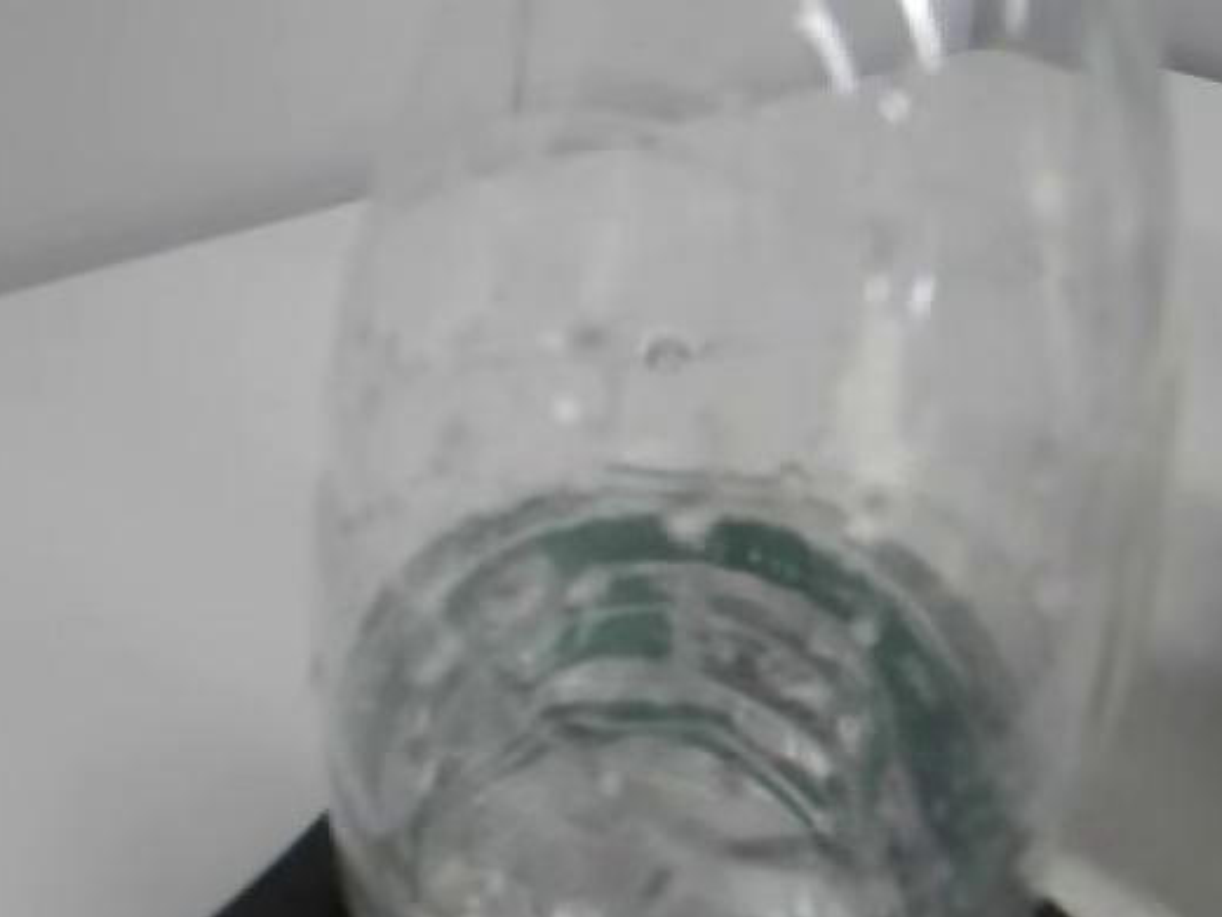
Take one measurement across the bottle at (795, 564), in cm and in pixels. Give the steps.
Physical size ≈ 19.3 cm
Edges: (318, 564), (1150, 564)
Size in pixels = 1150 - 318 = 832 px
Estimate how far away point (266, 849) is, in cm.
19.0
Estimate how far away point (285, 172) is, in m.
0.417
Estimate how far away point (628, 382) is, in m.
0.326
